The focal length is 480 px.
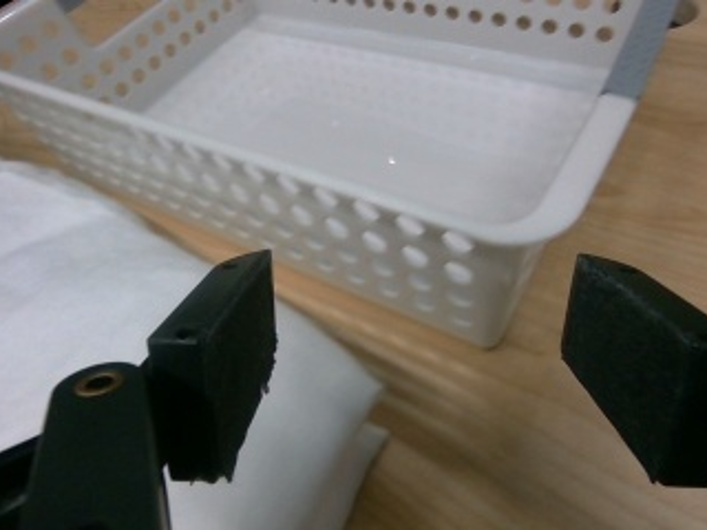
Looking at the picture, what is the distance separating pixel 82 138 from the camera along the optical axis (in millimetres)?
228

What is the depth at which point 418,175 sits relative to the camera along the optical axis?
0.806 ft

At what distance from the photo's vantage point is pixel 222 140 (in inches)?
11.48

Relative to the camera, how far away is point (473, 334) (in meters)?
0.18

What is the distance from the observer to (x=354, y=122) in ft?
0.92

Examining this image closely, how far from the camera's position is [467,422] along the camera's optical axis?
6.74 inches

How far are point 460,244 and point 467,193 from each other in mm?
108

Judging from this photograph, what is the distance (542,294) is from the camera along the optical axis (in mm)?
195

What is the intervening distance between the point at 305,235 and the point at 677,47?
0.833 feet

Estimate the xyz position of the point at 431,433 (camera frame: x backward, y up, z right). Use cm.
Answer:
(-17.2, -6.1, 2.8)

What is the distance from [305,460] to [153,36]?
0.29 m

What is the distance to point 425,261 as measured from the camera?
5.98 inches

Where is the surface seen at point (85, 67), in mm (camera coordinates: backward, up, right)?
(-282, 115, -155)

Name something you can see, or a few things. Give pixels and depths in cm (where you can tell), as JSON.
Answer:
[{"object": "basket", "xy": [370, 235], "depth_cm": 15.6}, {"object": "towel", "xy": [40, 299]}]

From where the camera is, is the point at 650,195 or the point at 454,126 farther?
the point at 454,126

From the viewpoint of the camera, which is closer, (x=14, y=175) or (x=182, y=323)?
(x=182, y=323)

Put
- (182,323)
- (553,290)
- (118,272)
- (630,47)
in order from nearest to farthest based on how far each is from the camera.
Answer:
(182,323), (630,47), (118,272), (553,290)
